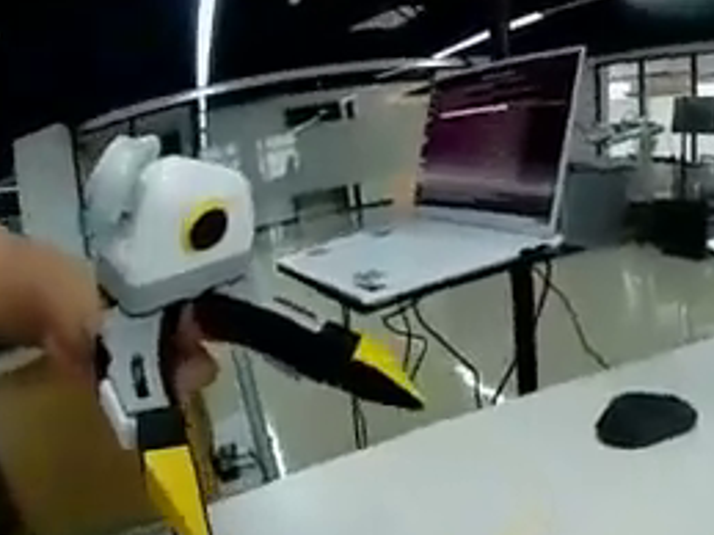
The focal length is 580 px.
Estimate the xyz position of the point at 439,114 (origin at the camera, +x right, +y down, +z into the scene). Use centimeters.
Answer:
(11.7, -24.9, 91.4)

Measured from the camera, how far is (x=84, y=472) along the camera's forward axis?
162.3 cm

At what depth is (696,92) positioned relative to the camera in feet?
15.219

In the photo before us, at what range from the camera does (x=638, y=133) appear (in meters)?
5.020

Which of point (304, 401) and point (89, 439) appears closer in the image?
point (89, 439)

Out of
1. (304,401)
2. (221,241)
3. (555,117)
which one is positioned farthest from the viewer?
(304,401)

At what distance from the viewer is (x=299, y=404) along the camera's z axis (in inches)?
100.69

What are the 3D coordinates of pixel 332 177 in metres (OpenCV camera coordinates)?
(-0.270, -0.872, 5.630)

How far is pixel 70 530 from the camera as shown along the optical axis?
1.630m

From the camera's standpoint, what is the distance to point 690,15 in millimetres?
4693

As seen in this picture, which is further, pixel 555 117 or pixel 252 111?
pixel 252 111

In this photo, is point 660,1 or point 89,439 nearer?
point 89,439

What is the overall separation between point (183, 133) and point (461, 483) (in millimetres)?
5707

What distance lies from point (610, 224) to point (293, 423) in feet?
12.704

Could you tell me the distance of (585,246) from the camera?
488.9cm

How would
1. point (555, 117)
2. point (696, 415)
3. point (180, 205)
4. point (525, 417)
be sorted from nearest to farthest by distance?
point (180, 205) → point (696, 415) → point (525, 417) → point (555, 117)

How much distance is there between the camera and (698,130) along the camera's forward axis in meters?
4.403

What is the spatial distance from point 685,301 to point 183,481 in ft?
12.587

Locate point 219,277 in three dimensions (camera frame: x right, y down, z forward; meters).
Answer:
(-0.076, 0.002, 0.317)

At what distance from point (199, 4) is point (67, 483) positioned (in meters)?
3.524

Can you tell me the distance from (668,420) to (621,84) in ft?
18.705

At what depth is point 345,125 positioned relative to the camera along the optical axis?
5.594 meters

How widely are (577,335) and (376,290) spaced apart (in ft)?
8.778
